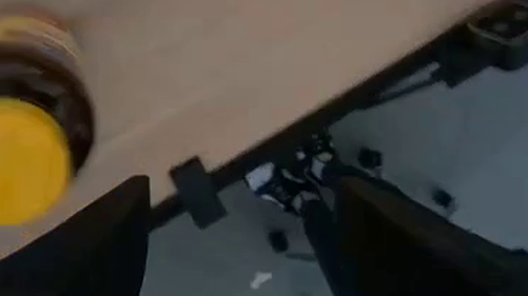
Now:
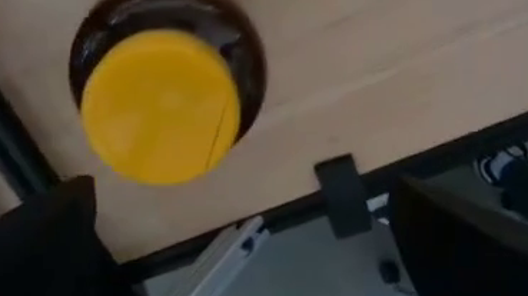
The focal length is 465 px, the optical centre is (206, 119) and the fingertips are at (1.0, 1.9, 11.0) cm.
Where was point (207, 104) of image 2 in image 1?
[40, 153]
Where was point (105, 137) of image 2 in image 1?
out of view
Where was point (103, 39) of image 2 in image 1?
out of view
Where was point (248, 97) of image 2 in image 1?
[77, 138]
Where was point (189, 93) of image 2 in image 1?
[24, 146]
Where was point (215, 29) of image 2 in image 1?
[43, 86]
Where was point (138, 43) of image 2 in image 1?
out of view
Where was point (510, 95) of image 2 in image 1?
[313, 88]
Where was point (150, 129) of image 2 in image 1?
out of view
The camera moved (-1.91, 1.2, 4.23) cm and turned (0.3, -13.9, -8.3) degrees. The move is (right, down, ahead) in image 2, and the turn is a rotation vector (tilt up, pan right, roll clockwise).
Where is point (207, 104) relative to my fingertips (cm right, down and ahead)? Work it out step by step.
In image 1: (40, 153)
Lens distortion: small
Corrected for the turn = (40, 153) rotated by (-0.3, 13.9, 8.3) degrees = (156, 138)
Parallax in x = 156 - 207 = -51 px
Pixels from centre = 156 - 206 = -50 px
Depth = (focal length * move right - pixels from centre * move ahead) / parallax = (465 * (-1.91) - (-50) * 4.23) / (-51) = (-888.15 - (-211.5)) / (-51) = -676.65 / (-51) = 13.3 cm
Right of the camera = (x - centre x) * depth / focal length = (207 - 206) * 13.3 / 465 = 0.0 cm
Down from the camera = (y - centre y) * depth / focal length = (104 - 119) * 13.3 / 465 = -0.4 cm
Offset = (right, down, depth) - fingertips = (0.0, -0.4, 13.3) - (1.0, 1.9, 11.0) = (-1.0, -2.3, 2.3) cm
Is that point where the fingertips would close? no
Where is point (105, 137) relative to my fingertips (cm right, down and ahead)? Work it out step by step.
In image 1: out of view, so can't triangulate
Estimated depth ≈ 14.0 cm
Right of the camera = (x - centre x) * depth / focal length = (105 - 206) * 14.0 / 465 = -3.0 cm
Down from the camera = (y - centre y) * depth / focal length = (137 - 119) * 14.0 / 465 = 0.5 cm
Offset = (right, down, depth) - fingertips = (-3.0, 0.5, 14.0) - (1.0, 1.9, 11.0) = (-4.0, -1.4, 3.0) cm
Is that point where the fingertips would close? no
